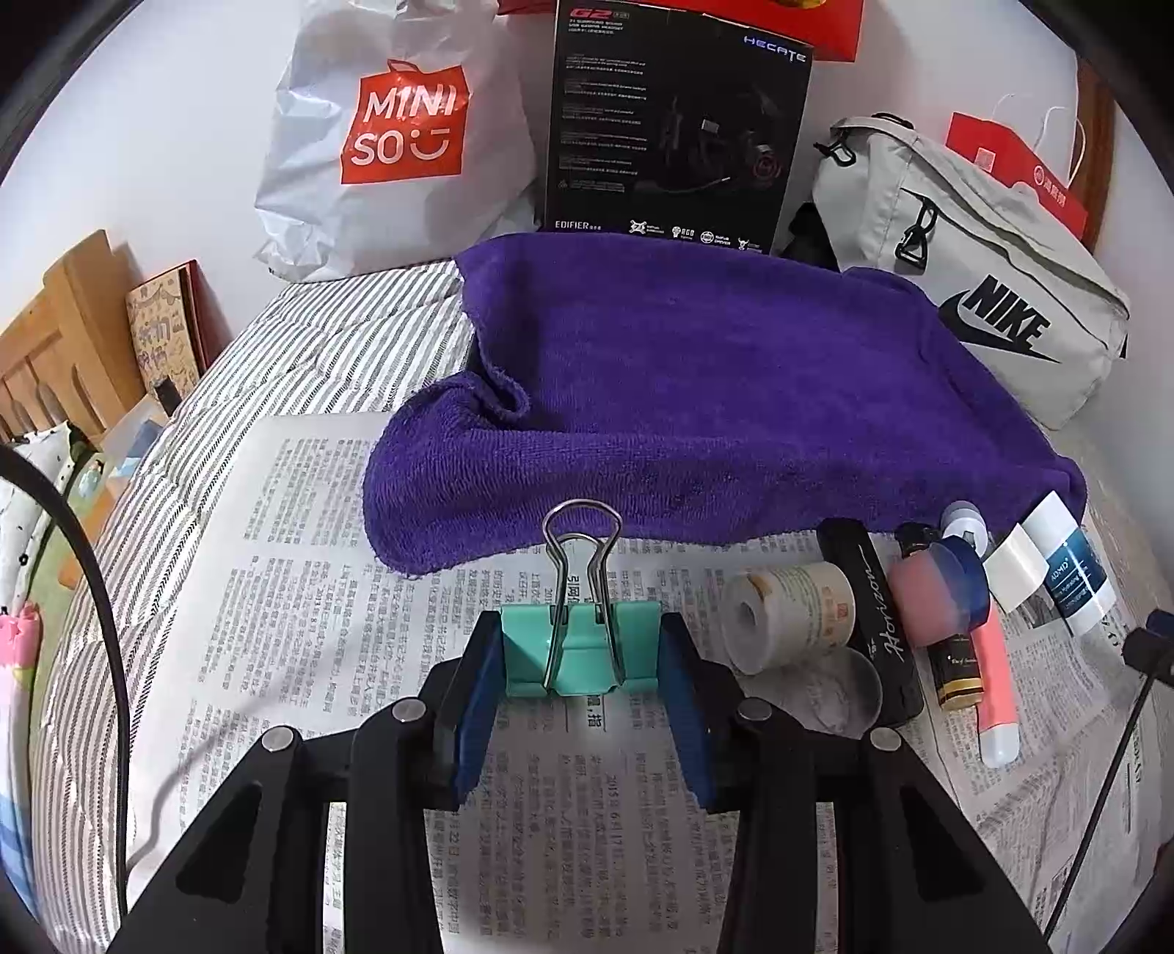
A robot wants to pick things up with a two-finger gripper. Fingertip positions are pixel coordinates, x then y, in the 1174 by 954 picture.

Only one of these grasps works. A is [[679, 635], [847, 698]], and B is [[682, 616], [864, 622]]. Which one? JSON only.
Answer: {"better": "B", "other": "slips"}

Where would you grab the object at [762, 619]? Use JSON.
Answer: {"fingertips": [[701, 586], [856, 654]]}

